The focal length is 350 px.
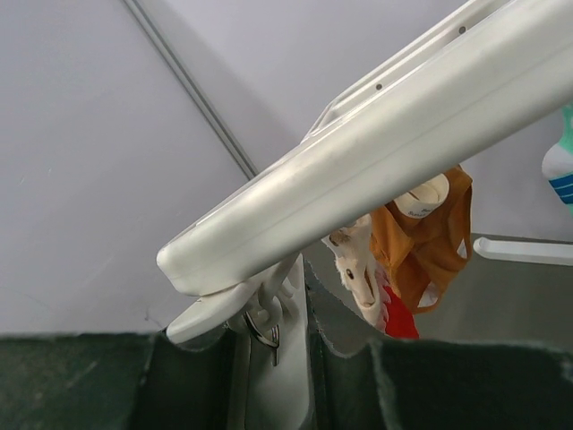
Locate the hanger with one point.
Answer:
(394, 144)

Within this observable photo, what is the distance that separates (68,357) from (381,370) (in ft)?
0.095

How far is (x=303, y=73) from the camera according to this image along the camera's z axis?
2.183 ft

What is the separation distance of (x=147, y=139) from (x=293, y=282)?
82.4 cm

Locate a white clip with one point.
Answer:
[285,394]

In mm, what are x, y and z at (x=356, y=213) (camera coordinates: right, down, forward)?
(16, -1, 82)

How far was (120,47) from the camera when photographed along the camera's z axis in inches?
30.77

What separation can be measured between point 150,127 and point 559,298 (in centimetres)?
87.4

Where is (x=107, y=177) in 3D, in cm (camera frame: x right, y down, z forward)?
(-40.3, -9.1, 78.6)

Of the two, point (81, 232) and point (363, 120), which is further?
point (81, 232)

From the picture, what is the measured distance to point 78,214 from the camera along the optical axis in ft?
2.472

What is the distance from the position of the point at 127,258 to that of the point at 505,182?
0.798m

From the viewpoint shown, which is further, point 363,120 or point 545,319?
point 545,319

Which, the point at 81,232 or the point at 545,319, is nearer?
the point at 545,319

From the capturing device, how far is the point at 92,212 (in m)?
0.771

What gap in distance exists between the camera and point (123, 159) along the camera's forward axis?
0.805 meters

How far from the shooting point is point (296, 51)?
2.103 feet

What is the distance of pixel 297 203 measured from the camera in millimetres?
82

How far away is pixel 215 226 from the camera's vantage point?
0.295 feet
